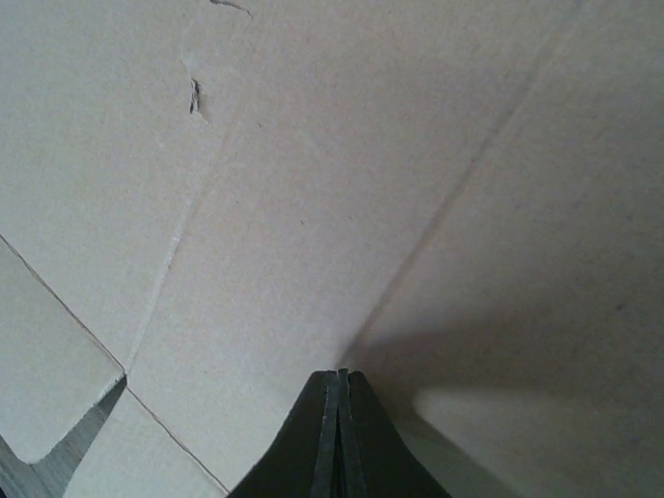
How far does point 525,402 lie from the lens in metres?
0.08

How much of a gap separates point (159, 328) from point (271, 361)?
47 millimetres

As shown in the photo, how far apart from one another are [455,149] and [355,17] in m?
0.04

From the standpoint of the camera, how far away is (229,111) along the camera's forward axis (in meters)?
0.10

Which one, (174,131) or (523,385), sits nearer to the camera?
(523,385)

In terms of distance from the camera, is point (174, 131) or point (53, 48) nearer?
point (174, 131)

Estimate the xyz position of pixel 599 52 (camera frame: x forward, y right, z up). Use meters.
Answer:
(0.070, 0.047, 0.034)

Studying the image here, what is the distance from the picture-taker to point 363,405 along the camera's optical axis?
0.07m

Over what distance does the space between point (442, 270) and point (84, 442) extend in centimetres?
17.5

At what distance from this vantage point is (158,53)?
11.6cm

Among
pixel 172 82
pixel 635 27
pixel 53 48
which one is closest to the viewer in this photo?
pixel 635 27

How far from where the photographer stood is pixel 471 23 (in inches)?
3.06

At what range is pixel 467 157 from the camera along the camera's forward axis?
0.252 feet

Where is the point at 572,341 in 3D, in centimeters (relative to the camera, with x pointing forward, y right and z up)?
(7.2, 4.4, -1.7)

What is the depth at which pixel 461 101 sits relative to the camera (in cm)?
7.9

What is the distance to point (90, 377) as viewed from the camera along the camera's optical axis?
0.521 feet

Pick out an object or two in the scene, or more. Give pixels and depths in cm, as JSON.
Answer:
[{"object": "paper box", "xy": [312, 157], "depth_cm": 9.3}]
